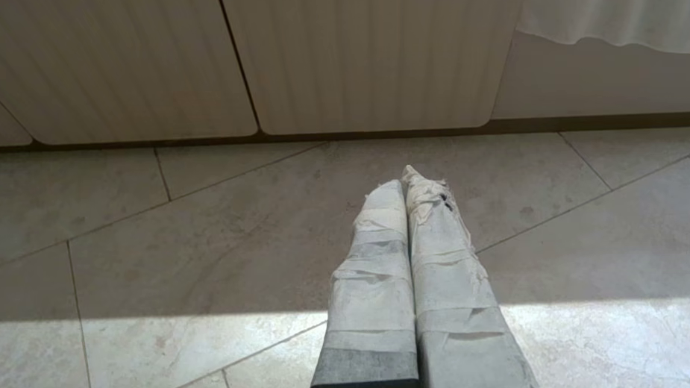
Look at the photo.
I wonder if pixel (609, 122) is further away from the camera than the cabinet at (364, 36). (Y/N)
Answer:
Y.
Kindly provide the distance between pixel (491, 104) and the cabinet at (364, 36). (Unit: centimeters) Number only.
Answer:
27
Which sits further from the lens, pixel (117, 174) or pixel (535, 294)?
Answer:
pixel (117, 174)
